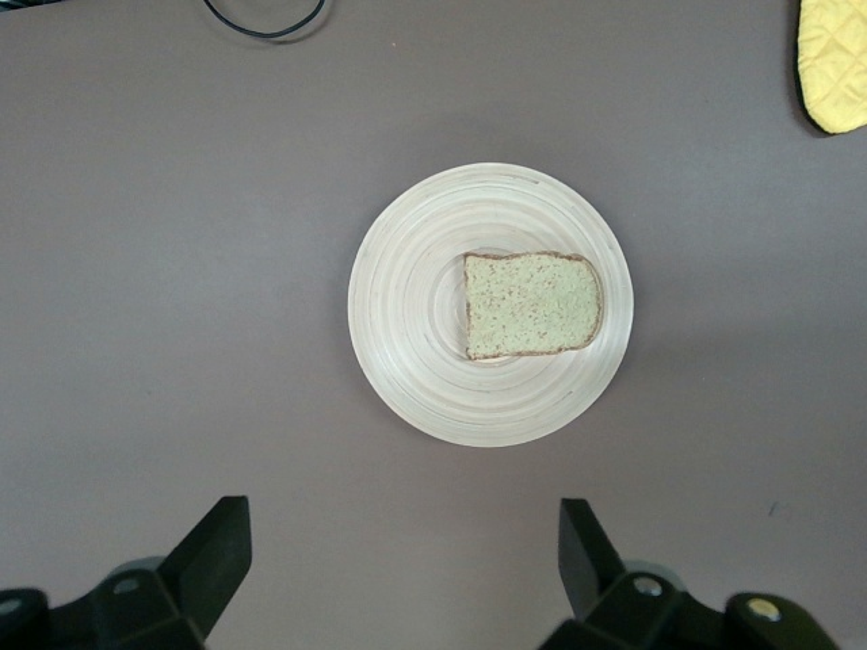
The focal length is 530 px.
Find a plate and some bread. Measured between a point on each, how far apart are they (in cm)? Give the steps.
Plate: pixel (497, 209), depth ≈ 56.2 cm
Bread: pixel (534, 304), depth ≈ 56.4 cm
Gap across the image ≈ 10.9 cm
Depth gap = 56.4 − 56.2 = 0.2 cm
Straight-line distance = √(gap across the image² + depth gap²) = √(10.9² + 0.2²) = 10.9 cm
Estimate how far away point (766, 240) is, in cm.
57.8
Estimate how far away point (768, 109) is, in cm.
56.2
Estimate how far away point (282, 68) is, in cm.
57.5
